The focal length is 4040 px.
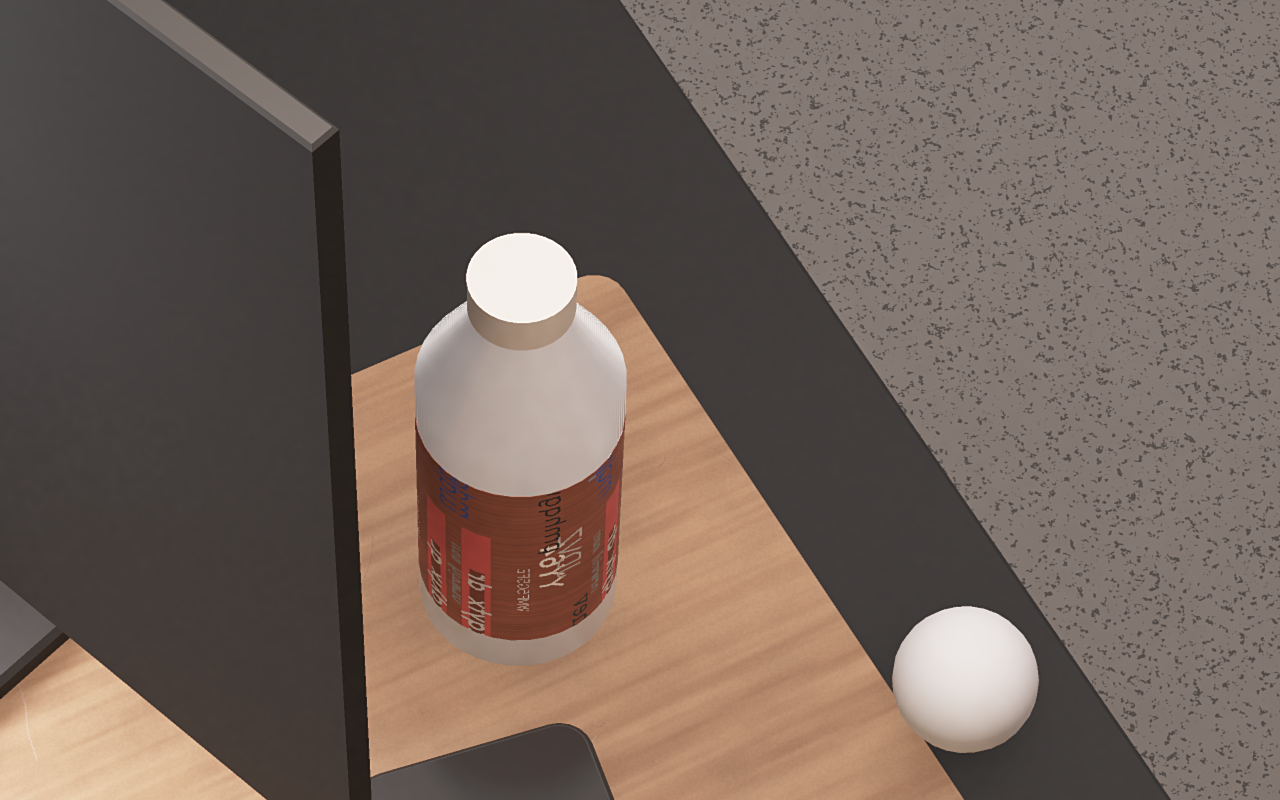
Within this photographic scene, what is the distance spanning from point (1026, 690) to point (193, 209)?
38.3 cm

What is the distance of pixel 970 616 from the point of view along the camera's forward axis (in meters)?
1.17

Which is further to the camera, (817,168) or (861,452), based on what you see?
(817,168)

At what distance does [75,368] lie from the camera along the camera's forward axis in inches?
38.69

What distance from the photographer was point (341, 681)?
3.262 ft

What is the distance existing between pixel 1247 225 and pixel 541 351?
1.31 meters

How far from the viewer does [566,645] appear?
47.40 inches

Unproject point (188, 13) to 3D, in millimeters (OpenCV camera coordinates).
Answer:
(-150, -129, 1343)

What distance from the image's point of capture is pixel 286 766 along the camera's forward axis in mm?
1061

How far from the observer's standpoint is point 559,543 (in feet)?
3.78

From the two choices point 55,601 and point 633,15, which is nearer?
point 55,601

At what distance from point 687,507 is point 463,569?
9.8cm

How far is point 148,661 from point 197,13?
1.077 feet

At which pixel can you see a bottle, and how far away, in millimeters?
[519, 459], 1115 millimeters

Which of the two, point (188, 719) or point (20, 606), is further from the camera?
point (20, 606)

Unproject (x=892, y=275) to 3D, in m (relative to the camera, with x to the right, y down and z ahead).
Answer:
(0.146, -0.072, 2.326)

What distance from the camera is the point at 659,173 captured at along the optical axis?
1312 millimetres

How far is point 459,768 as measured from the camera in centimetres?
117.6
